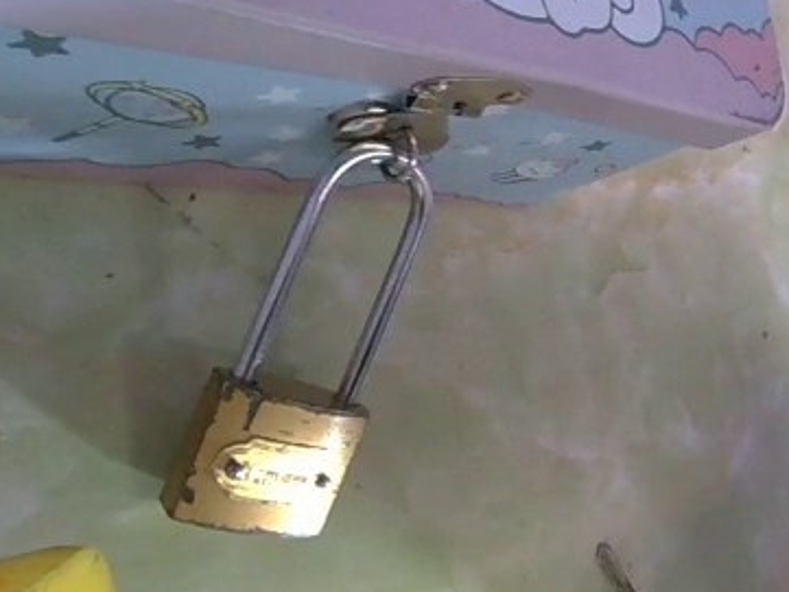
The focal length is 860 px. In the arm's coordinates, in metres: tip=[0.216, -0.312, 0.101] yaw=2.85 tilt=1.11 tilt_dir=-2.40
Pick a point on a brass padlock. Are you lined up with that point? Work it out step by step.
Brass padlock: at (269, 446)
Spot straight below the gripper: (184, 556)
Error right in the image ≈ 0.004 m
Error up in the image ≈ 0.018 m
Image right, in the arm's axes = (cos(yaw), sin(yaw)) = (cos(2.85), sin(2.85)) = (-0.958, 0.287)
Image up, in the arm's axes = (-sin(yaw), cos(yaw)) = (-0.287, -0.958)
Move = error right × image right + error up × image up = 0.004 × (-0.958, 0.287) + 0.018 × (-0.287, -0.958) = (-0.009, -0.016) m
New position = tip + move = (0.216, -0.312) + (-0.009, -0.016) = (0.207, -0.328) m
Length of the move = √((-0.009)² + (-0.016)²) = 0.018 m
Lined up (within 0.02 m)? 0.018 < 0.02, so yes
